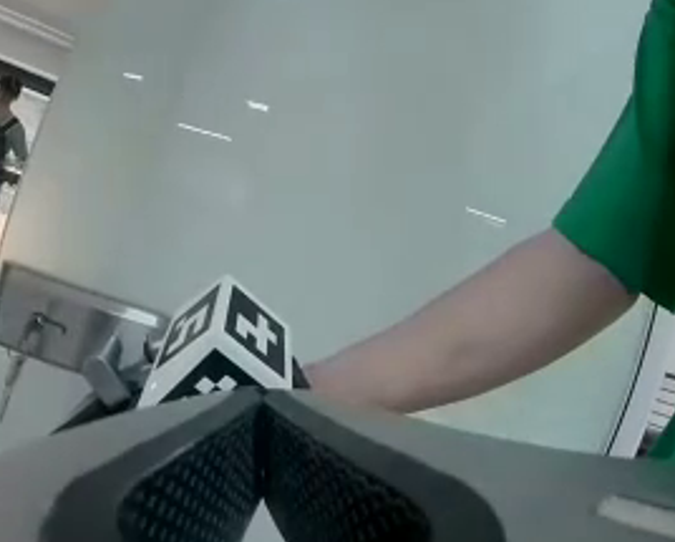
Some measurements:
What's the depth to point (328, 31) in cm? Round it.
65

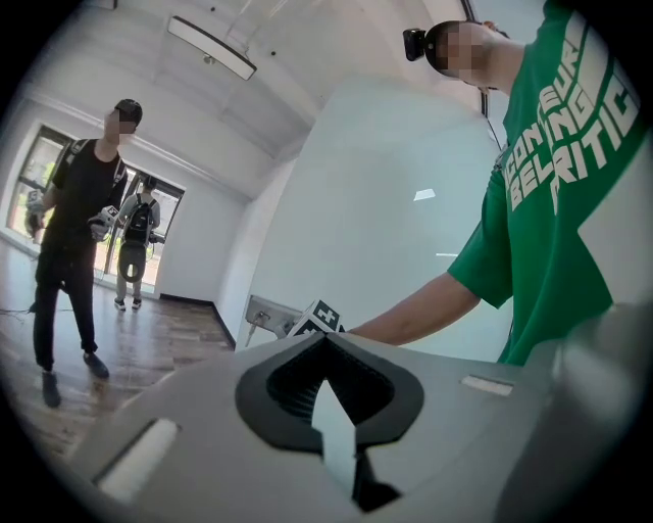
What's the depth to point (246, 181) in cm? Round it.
241

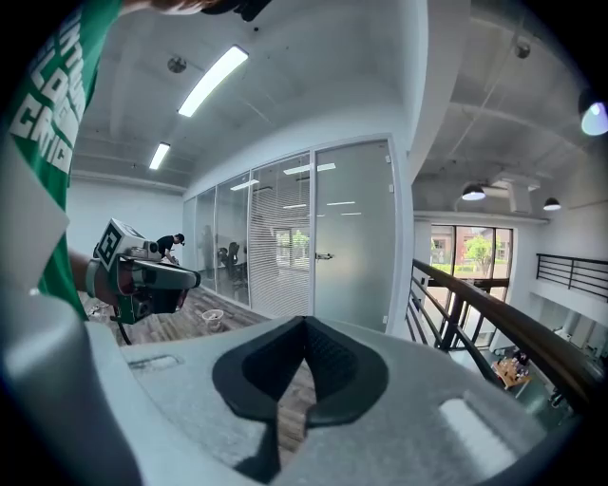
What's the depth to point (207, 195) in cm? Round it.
269

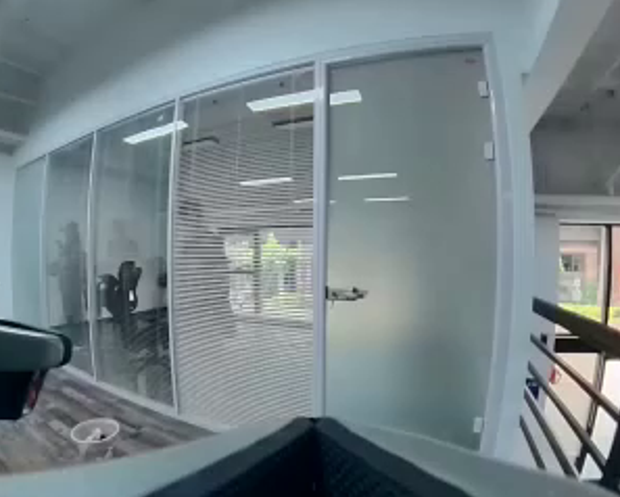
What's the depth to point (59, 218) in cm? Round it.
263

